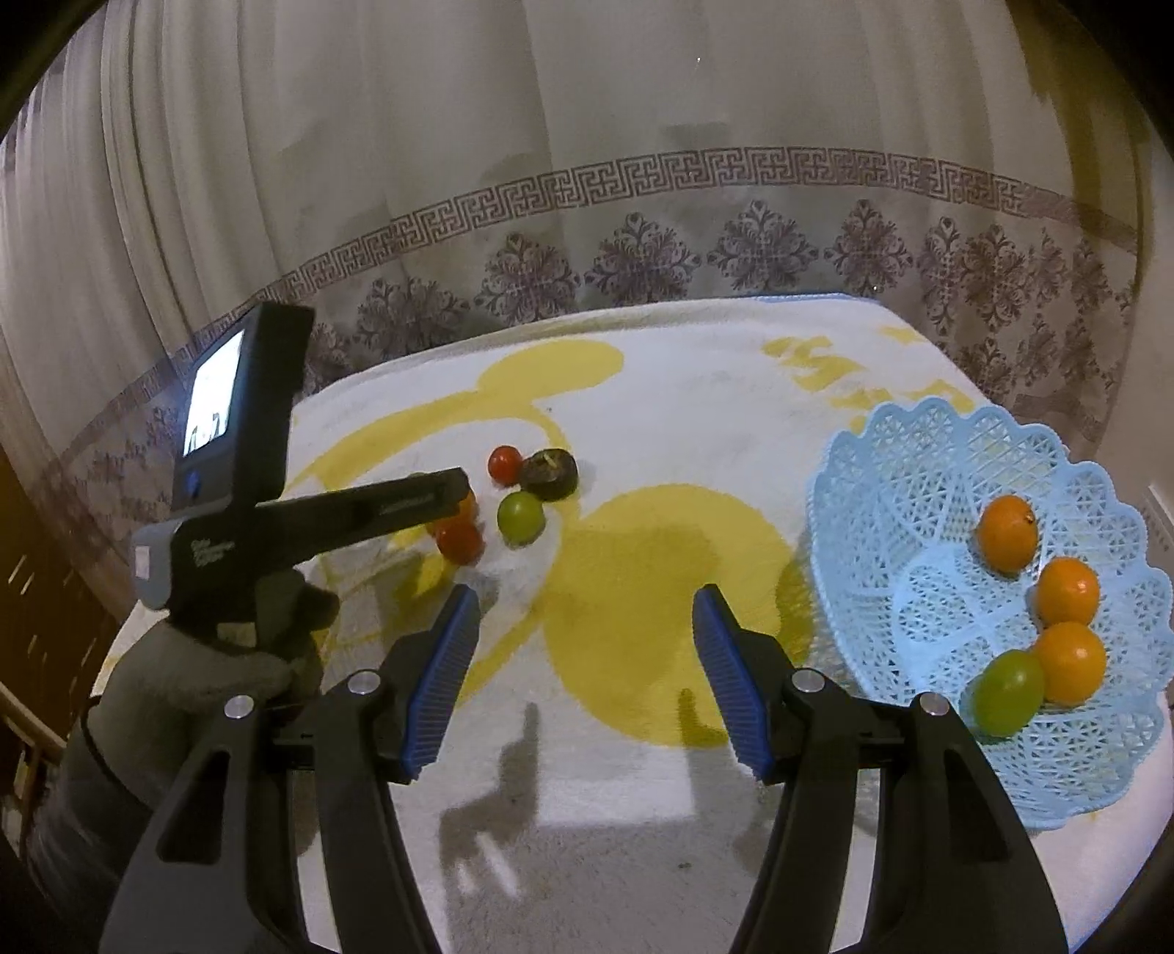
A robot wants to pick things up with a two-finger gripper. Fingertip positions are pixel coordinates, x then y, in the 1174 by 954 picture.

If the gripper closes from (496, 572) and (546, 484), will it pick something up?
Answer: No

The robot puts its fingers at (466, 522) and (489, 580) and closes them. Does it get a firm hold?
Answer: No

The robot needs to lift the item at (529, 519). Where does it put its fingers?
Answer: [[493, 527], [556, 521]]

